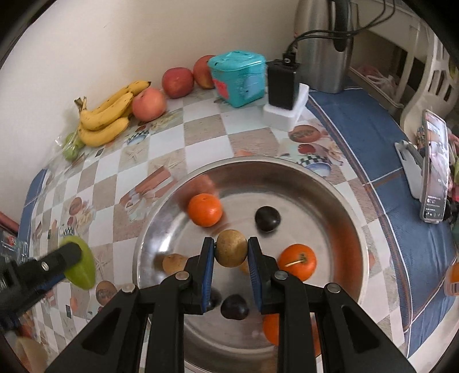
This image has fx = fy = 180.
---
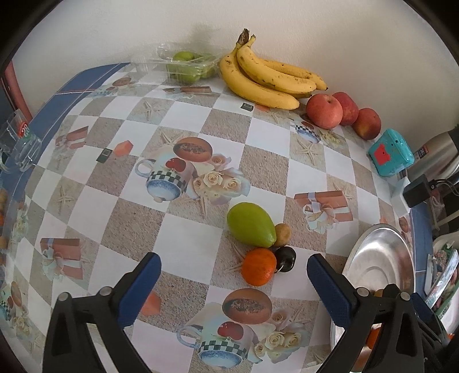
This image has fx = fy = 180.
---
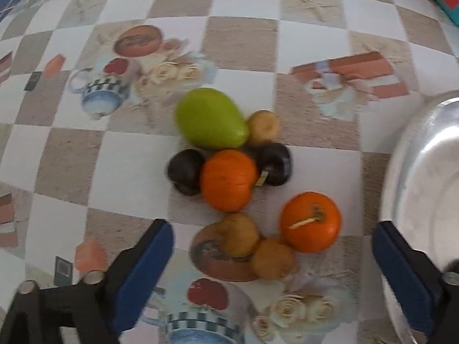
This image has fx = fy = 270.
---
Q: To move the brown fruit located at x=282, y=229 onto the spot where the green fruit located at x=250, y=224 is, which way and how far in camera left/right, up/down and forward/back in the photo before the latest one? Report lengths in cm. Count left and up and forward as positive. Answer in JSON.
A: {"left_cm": 3.5, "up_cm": 0.8, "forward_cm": -1.4}
